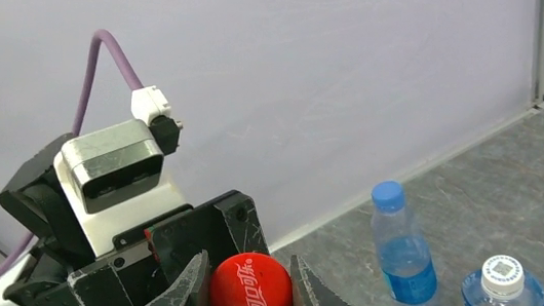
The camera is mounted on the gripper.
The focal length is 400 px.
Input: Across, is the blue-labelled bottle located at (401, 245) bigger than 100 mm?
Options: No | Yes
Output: No
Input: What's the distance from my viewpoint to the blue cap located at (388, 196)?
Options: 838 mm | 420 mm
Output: 420 mm
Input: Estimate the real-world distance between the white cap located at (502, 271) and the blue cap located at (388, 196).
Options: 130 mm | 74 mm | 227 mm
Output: 130 mm
